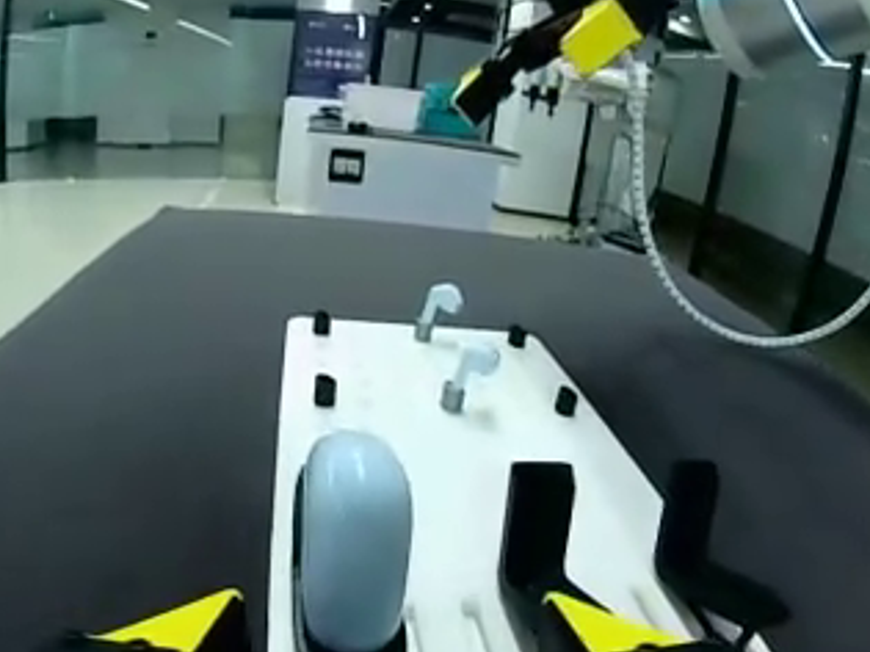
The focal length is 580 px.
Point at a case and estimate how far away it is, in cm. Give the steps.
Location: (352, 545)
Edges: (298, 542), (411, 546)
Size in the image = sqrt((411 - 298)^2 + (546 - 542)^2) = 113 px
Real size: about 2.4 cm
Depth = focal length * real size / size in the image = 580 * 2.4 / 113 = 12.3 cm
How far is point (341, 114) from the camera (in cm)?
286.9
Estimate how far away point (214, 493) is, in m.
0.21
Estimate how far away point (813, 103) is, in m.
2.32
